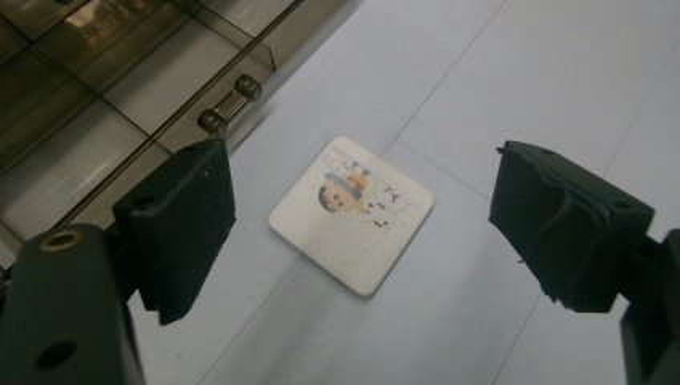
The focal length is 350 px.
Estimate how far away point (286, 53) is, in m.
0.189
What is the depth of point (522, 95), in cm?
18.4
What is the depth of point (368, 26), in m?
0.203
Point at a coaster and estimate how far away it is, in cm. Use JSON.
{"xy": [350, 214], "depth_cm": 15.6}
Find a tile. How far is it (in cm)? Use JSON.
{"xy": [546, 84], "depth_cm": 18.6}
